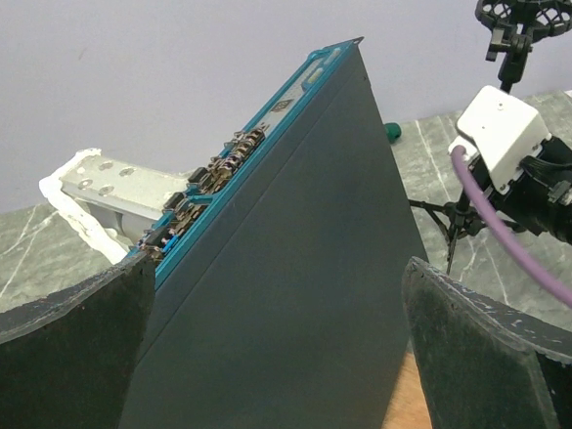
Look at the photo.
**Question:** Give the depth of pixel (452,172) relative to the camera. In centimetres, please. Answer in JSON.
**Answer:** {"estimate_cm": 67.2}

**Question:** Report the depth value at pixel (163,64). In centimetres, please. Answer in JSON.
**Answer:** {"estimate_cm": 57.8}

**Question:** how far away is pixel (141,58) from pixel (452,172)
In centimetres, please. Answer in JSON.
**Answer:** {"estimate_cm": 49.4}

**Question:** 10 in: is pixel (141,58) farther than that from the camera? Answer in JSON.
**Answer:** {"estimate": true}

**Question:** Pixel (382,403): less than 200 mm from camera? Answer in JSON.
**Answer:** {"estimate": false}

